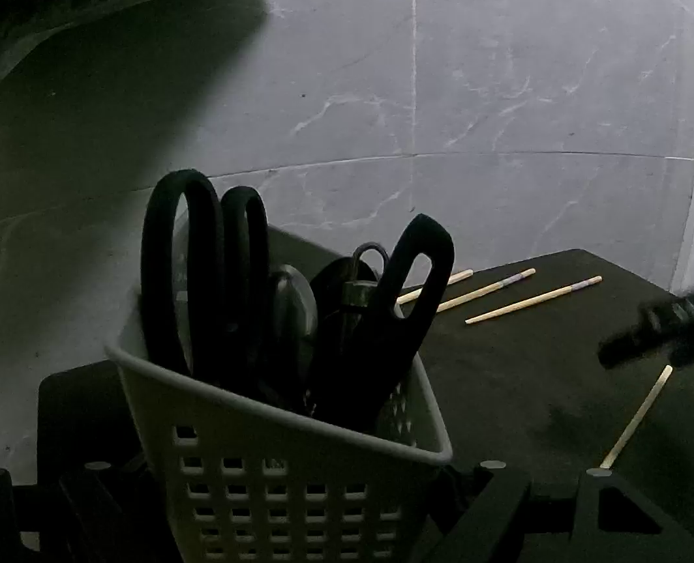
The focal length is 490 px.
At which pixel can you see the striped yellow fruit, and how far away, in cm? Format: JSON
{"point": null, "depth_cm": null}

Distance between the surface at [516, 144] and the surface at [581, 58] please
[cm] Format: JSON
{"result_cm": 17.5}

At which pixel can you see the dark worktop, and how far away, in cm? Format: JSON
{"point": [519, 392], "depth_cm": 36.3}

